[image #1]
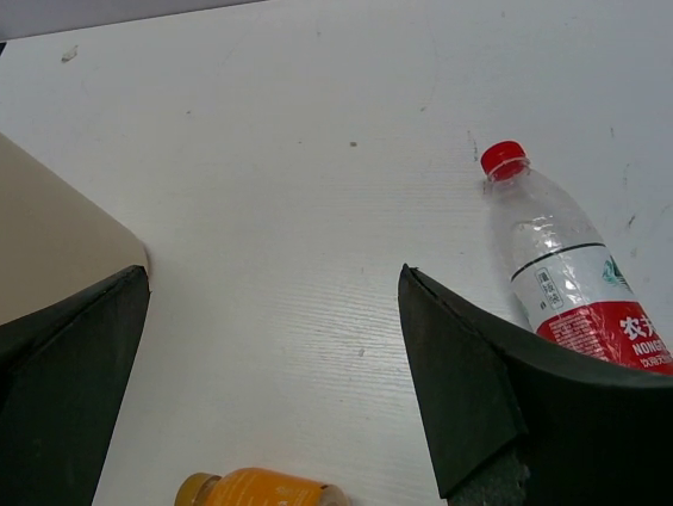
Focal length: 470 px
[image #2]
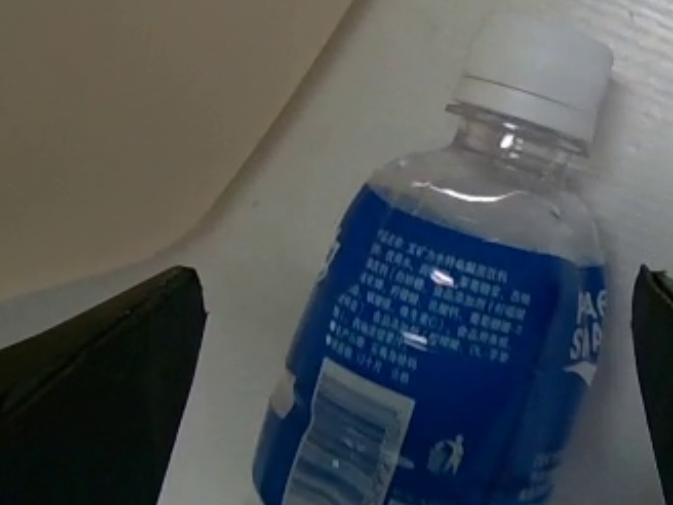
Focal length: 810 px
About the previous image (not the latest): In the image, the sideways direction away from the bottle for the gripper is left.
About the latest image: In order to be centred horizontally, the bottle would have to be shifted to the left.
